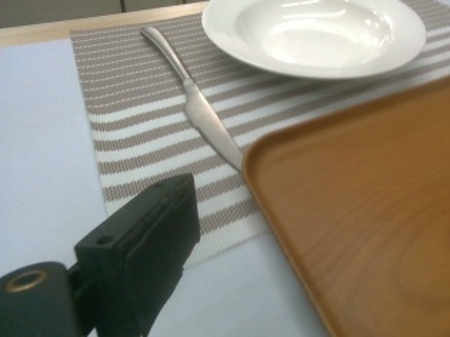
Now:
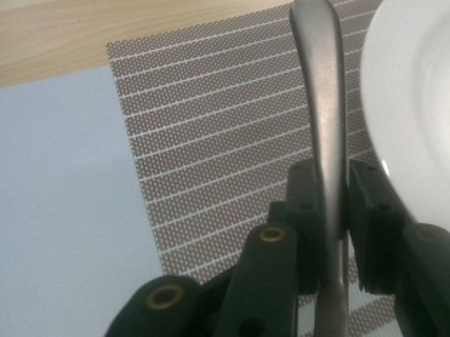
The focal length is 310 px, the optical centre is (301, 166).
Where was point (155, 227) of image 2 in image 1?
[84, 91]
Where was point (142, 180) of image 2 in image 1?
[80, 75]
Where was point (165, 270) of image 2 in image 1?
[86, 105]
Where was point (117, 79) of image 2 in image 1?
[73, 42]
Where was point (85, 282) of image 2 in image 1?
[34, 110]
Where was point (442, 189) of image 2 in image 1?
[244, 48]
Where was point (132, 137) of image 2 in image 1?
[77, 61]
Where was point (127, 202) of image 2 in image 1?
[69, 83]
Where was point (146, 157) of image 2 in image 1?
[84, 68]
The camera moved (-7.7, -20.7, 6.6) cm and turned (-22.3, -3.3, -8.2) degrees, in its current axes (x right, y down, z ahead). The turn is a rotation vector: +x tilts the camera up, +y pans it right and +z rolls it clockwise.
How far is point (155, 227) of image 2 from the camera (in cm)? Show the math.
Match in image 1: (84, 91)
Lens distortion: small
With the camera's turn undone = (84, 91) rotated by (22.3, 3.3, 8.2) degrees = (91, -89)
Disparity in y = -89 - 227 = -316 px
Pixels from centre = -89 - 166 = -255 px
Depth = (focal length · move down - pixels from centre · move ahead) / disparity = (310 · (-20.7) - (-255) · 6.6) / (-316) = (-6417 - (-1683)) / (-316) = -4734 / (-316) = 15.0 cm
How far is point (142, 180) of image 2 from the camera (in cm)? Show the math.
Match in image 1: (80, 75)
Lens distortion: small
With the camera's turn undone = (80, 75) rotated by (22.3, 3.3, 8.2) degrees = (84, -113)
Disparity in y = -113 - 180 = -293 px
Pixels from centre = -113 - 166 = -279 px
Depth = (focal length · move down - pixels from centre · move ahead) / disparity = (310 · (-20.7) - (-279) · 6.6) / (-293) = (-6417 - (-1841.4)) / (-293) = -4575.6 / (-293) = 15.6 cm
